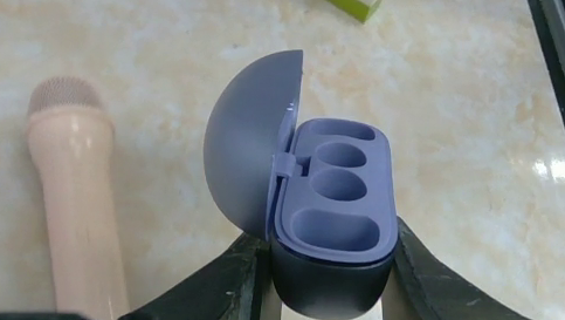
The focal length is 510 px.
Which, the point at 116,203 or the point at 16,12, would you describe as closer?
the point at 116,203

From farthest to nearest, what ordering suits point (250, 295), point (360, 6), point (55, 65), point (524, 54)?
point (524, 54)
point (360, 6)
point (55, 65)
point (250, 295)

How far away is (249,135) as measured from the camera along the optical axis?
0.112 m

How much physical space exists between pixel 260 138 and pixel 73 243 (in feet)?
0.652

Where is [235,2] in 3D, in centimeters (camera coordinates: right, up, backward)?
(-4.0, 13.7, -44.8)

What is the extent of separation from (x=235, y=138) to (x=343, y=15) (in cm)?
38.3

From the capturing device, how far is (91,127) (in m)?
0.305

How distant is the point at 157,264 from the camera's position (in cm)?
30.7

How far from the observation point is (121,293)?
271mm

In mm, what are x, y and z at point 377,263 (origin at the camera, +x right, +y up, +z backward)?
(19, -21, -101)

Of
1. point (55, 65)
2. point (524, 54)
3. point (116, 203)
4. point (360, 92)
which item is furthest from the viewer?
point (524, 54)

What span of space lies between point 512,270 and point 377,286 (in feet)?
0.940

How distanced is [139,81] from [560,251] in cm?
33.9

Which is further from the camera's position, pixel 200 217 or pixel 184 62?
pixel 184 62

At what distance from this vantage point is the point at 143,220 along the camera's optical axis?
321 mm

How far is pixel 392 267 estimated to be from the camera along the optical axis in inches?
4.49

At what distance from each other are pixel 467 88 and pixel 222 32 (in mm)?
220

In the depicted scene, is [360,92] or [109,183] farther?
[360,92]

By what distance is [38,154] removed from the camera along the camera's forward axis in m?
0.299

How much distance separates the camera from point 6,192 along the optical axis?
0.316 m

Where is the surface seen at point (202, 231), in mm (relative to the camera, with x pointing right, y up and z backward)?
(-49, -45, -324)

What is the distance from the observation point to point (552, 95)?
0.463 metres

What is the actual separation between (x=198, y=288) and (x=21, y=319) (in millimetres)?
57
